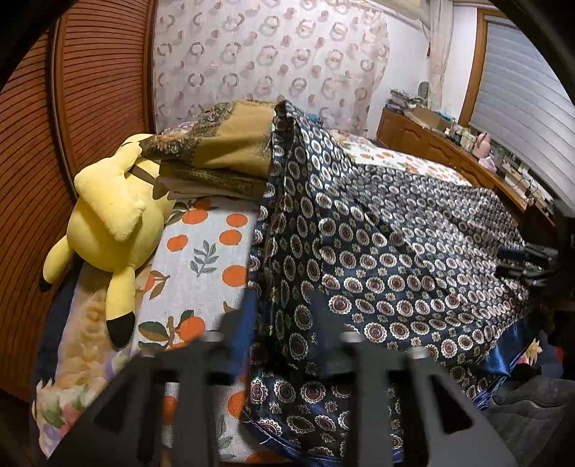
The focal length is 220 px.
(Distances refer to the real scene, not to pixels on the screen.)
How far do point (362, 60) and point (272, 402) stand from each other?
7.853 feet

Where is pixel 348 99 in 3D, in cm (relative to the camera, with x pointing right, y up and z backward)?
(64.2, 139.1, -176.8)

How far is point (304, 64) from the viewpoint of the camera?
4.931 feet

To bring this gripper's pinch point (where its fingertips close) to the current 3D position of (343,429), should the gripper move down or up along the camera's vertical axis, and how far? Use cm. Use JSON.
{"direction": "down", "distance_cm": 6.6}

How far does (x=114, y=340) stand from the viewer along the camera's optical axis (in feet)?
0.883

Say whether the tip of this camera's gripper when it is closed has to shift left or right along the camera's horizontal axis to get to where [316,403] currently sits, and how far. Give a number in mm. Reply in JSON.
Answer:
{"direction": "right", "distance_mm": 19}

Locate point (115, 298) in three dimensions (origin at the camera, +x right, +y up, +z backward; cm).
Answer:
(-30.2, -10.2, -30.9)

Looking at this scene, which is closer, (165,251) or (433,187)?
(165,251)

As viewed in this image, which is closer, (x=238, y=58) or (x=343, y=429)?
(x=343, y=429)

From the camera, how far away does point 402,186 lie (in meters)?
0.285

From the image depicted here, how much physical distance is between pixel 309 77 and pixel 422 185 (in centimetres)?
190.9

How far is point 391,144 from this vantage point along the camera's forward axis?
6.014 ft

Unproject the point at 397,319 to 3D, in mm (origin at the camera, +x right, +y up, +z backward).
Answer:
(82, -55, -136)

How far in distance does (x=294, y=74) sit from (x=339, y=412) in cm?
217.0

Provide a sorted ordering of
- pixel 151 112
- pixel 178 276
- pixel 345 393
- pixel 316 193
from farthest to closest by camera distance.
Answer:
pixel 151 112
pixel 316 193
pixel 178 276
pixel 345 393

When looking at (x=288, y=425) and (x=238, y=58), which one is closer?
(x=288, y=425)

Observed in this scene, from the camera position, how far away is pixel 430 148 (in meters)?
1.365

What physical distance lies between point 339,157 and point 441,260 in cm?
16.9

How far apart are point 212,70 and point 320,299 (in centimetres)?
209.5

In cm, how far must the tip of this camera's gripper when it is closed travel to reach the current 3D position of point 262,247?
5.2

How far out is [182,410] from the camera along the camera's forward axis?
1.69 inches

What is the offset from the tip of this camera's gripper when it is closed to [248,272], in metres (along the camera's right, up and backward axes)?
(-0.023, 0.014, -0.025)

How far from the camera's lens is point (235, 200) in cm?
22.8

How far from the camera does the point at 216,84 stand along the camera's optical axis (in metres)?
1.522

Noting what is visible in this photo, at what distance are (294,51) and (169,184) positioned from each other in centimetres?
201.4

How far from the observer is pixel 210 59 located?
133.7 centimetres

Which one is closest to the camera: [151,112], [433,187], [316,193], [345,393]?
[345,393]
